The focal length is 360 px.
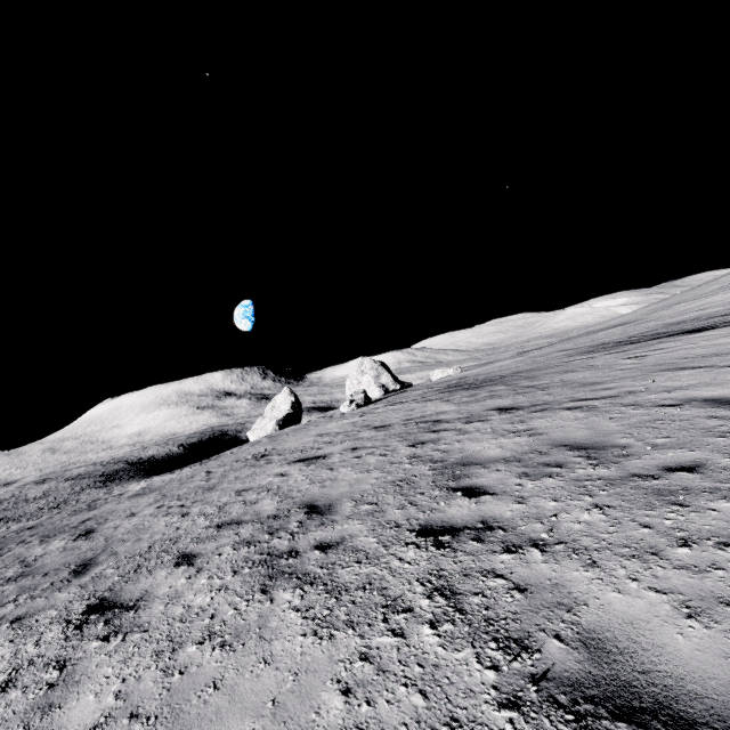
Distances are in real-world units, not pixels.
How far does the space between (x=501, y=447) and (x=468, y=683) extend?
452 centimetres

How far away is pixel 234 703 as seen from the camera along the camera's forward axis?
2500mm

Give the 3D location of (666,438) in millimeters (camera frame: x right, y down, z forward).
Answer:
(4075, 994, 4930)

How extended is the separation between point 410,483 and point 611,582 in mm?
3290

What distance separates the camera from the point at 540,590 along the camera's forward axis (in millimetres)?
2816

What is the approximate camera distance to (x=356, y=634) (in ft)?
9.30

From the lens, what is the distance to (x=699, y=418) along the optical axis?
211 inches

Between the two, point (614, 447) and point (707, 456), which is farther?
point (614, 447)

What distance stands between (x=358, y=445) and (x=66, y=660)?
706 cm

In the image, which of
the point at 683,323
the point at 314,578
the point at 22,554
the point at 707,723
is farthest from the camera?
the point at 683,323

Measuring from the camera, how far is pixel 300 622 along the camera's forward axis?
10.3ft

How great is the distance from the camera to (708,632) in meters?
2.16

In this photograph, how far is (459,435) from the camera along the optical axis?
7.92 m

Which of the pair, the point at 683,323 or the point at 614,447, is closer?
the point at 614,447

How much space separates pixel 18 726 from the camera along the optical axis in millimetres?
2840

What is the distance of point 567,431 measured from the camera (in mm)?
6246

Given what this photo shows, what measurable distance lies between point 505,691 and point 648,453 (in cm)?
381

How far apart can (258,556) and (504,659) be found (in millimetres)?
3253

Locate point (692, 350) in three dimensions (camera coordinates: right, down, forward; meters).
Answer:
(9.57, -0.42, 10.66)

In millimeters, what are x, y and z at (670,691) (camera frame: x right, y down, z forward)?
(1592, 1705, 1904)

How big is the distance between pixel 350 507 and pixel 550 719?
3701 mm

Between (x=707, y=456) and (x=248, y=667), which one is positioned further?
(x=707, y=456)

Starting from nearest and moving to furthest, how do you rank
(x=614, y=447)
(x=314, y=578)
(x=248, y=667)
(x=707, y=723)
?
(x=707, y=723), (x=248, y=667), (x=314, y=578), (x=614, y=447)
